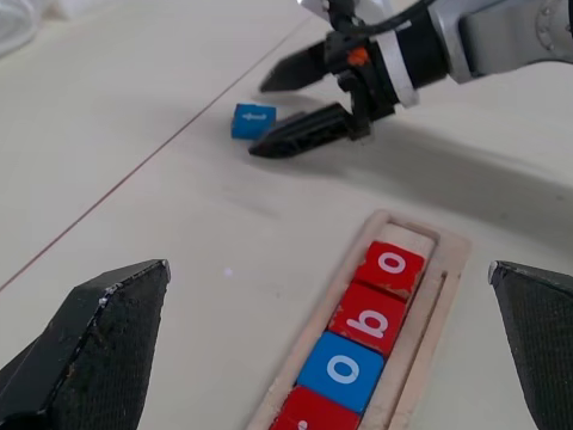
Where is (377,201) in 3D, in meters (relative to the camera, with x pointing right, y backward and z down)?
(0.056, -0.289, -0.008)

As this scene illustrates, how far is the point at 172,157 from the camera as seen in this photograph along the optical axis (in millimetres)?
313

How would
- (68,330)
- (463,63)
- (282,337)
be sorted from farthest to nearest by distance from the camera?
1. (463,63)
2. (282,337)
3. (68,330)

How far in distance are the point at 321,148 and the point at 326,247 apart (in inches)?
3.62

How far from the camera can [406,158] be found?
31.9 centimetres

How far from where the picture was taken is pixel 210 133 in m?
0.33

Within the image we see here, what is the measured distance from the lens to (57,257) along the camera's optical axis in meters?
0.25

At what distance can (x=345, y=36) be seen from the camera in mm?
285

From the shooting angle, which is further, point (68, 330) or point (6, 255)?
point (6, 255)

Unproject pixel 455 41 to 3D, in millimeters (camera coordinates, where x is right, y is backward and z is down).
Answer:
(94, -267, -97)

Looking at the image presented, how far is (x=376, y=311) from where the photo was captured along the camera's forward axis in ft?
0.75

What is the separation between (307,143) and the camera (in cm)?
31.1

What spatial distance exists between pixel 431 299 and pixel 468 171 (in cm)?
11.4

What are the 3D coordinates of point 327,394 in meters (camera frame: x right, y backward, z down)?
(0.018, -0.196, 0.077)

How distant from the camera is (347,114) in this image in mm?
298

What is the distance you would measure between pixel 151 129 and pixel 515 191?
0.24 m

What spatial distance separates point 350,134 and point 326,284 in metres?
0.11

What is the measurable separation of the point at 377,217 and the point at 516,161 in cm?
12.2

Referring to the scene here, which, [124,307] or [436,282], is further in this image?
[436,282]

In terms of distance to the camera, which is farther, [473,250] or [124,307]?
[473,250]

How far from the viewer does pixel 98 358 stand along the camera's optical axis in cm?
6.6

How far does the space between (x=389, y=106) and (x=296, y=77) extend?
0.09 metres

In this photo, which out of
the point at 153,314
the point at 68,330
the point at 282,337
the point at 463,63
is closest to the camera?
the point at 68,330
